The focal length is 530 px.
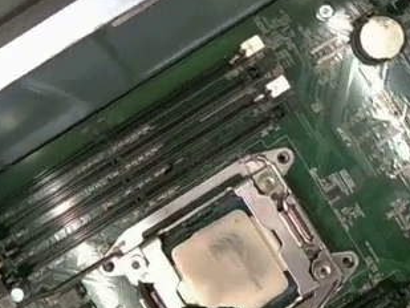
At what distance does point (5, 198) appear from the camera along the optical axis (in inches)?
9.34

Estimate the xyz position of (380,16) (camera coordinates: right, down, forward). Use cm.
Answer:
(7.9, -6.2, 23.7)

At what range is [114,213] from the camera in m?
0.239

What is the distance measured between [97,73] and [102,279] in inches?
4.21

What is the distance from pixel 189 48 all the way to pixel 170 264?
9.6 centimetres

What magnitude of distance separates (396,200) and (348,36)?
78 millimetres

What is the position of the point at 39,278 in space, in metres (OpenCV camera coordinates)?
(-0.076, 0.057, 0.240)

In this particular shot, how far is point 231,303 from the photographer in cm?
23.7

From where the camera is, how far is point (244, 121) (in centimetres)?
24.1

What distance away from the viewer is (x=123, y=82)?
217mm

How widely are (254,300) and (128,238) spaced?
0.205 feet

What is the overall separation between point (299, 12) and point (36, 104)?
12.9 cm

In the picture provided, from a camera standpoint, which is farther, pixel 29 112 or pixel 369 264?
pixel 369 264

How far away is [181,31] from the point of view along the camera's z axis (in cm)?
19.5

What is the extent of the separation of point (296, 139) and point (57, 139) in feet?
0.358

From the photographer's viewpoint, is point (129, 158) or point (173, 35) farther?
point (129, 158)

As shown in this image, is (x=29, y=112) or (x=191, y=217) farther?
(x=191, y=217)

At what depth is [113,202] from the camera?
0.787 ft

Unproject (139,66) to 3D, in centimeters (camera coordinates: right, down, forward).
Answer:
(-2.7, -3.5, 21.2)

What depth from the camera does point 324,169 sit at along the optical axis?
0.244 m

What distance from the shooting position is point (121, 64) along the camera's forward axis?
185mm
